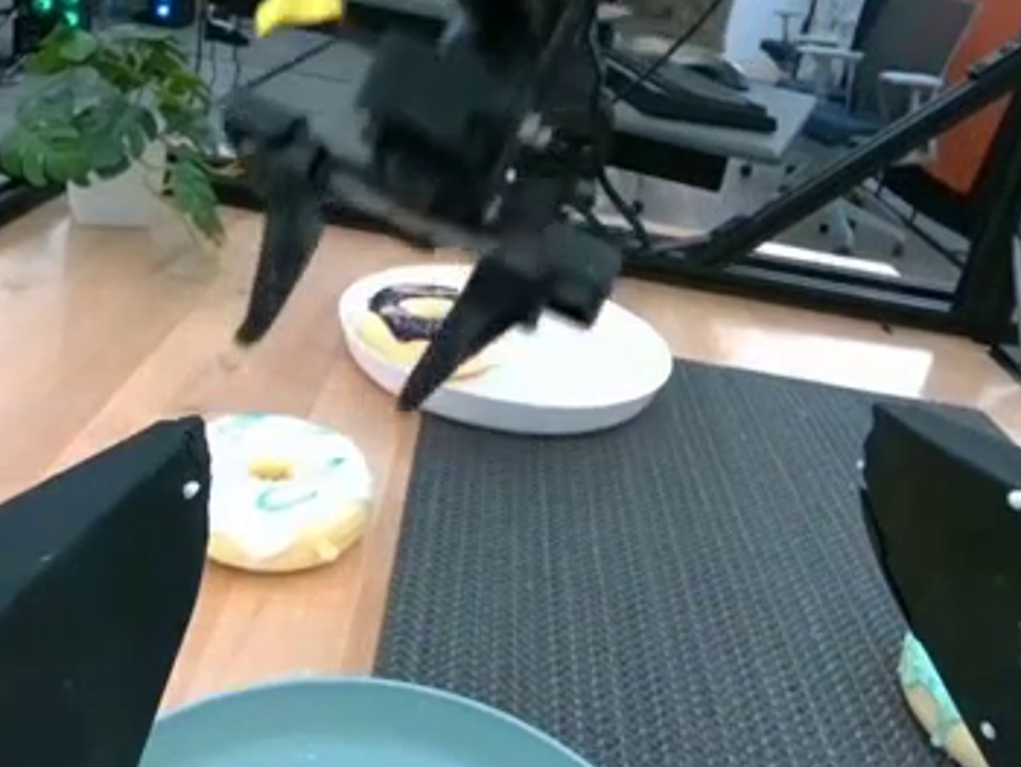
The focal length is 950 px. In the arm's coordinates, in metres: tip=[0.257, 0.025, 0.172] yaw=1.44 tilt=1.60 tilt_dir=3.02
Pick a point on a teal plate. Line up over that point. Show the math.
Teal plate: pixel (307, 730)
Where the gripper would land: below the picture
Gap right in the picture ≈ -0.025 m
Gap up in the picture ≈ 0.125 m
Picture right, in the arm's axes = (cos(yaw), sin(yaw)) = (cos(1.44), sin(1.44)) = (0.130, 0.991)
Picture up, in the arm's axes = (-sin(yaw), cos(yaw)) = (-0.991, 0.130)
Move = gap right × picture right + gap up × picture up = -0.025 × (0.130, 0.991) + 0.125 × (-0.991, 0.130) = (-0.127, -0.009) m
New position = tip + move = (0.257, 0.025) + (-0.127, -0.009) = (0.130, 0.016) m
Length of the move = √((-0.127)² + (-0.009)²) = 0.127 m
Lined up before moving (within 0.02 m)? 0.127 ≥ 0.02, so no
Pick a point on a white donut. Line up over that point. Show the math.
White donut: pixel (290, 497)
Where the gripper would land: below the picture
Gap right in the picture ≈ -0.048 m
Gap up in the picture ≈ 0.228 m
Picture right, in the arm's axes = (cos(yaw), sin(yaw)) = (cos(1.44), sin(1.44)) = (0.130, 0.991)
Picture up, in the arm's axes = (-sin(yaw), cos(yaw)) = (-0.991, 0.130)
Move = gap right × picture right + gap up × picture up = -0.048 × (0.130, 0.991) + 0.228 × (-0.991, 0.130) = (-0.232, -0.018) m
New position = tip + move = (0.257, 0.025) + (-0.232, -0.018) = (0.025, 0.007) m
Length of the move = √((-0.232)² + (-0.018)²) = 0.233 m
Lined up before moving (within 0.02 m)? 0.233 ≥ 0.02, so no
